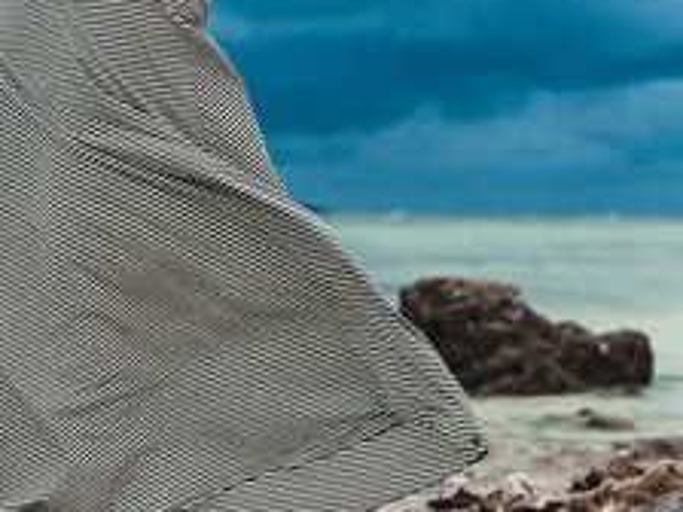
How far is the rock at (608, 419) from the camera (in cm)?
1117.2
